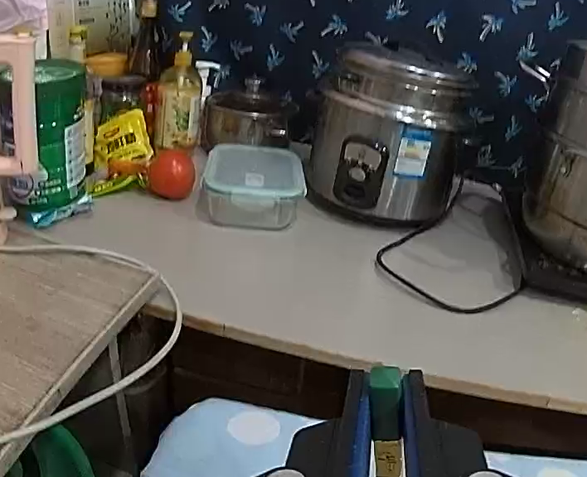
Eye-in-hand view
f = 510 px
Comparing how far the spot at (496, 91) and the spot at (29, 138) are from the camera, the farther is the spot at (496, 91).
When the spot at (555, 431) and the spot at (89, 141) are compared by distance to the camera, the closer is the spot at (555, 431).
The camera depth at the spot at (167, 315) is 0.545m.
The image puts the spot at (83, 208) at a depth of 0.710m.
